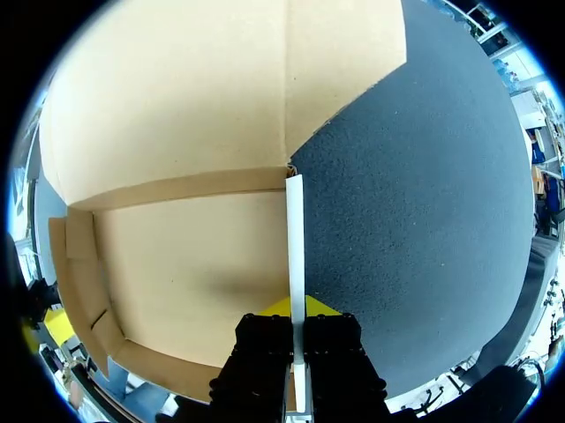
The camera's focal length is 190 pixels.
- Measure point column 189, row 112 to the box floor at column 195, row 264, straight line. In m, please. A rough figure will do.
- 0.10 meters.
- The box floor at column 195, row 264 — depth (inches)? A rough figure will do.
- 4 inches.
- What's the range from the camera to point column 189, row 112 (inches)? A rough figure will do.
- 3 inches.
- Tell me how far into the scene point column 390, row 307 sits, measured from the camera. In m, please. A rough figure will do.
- 0.11 meters.
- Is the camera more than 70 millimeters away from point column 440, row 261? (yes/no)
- Yes.
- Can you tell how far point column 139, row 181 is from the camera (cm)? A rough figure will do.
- 9 centimeters.
